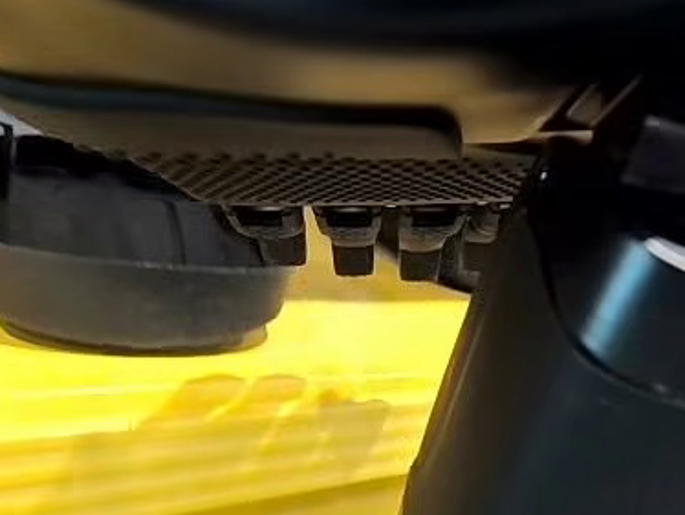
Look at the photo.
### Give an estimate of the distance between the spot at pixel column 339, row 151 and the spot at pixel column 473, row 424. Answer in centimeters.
Roughly 3.7 centimetres.

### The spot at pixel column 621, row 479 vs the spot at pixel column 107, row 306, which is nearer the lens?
The spot at pixel column 621, row 479.

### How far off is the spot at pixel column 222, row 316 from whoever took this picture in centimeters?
Roughly 22.1 centimetres.

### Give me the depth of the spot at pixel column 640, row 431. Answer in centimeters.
Roughly 5.3 centimetres.

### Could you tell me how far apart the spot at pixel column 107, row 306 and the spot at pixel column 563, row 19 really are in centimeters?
Roughly 18.7 centimetres.

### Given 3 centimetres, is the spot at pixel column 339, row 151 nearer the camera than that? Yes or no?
No.

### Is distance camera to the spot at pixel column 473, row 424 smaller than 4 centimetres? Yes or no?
No.

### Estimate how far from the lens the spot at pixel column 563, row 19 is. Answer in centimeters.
Roughly 5.0 centimetres.

